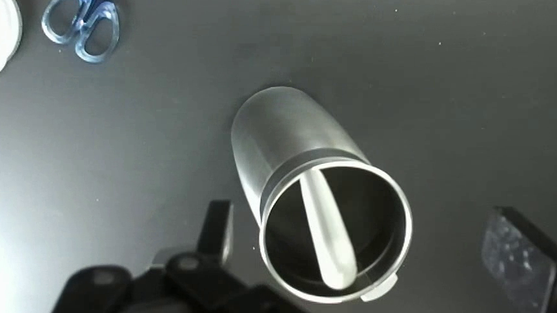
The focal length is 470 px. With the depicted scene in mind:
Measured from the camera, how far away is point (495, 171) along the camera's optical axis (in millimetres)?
521

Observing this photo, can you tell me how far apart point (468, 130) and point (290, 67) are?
202mm

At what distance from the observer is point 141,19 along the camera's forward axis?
16.81 inches

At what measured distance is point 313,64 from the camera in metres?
0.46

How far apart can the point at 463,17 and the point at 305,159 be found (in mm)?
281

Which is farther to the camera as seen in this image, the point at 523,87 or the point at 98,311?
the point at 523,87

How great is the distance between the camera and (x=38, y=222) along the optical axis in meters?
0.47

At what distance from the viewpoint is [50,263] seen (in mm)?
482

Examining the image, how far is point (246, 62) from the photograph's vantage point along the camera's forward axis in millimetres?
450

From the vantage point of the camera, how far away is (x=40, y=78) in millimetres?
429

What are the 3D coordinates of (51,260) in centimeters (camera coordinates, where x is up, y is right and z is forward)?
(-10.7, -23.3, 48.2)

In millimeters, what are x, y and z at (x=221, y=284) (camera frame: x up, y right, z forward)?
(-29, -13, 105)

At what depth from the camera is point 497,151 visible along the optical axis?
1.688 feet

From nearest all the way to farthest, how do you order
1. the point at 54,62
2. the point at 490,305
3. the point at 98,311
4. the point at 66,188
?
1. the point at 98,311
2. the point at 54,62
3. the point at 66,188
4. the point at 490,305

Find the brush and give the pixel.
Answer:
(327, 226)

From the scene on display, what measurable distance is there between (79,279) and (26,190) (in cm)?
40.5

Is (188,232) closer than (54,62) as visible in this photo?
No

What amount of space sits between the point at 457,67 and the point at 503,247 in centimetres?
36.8
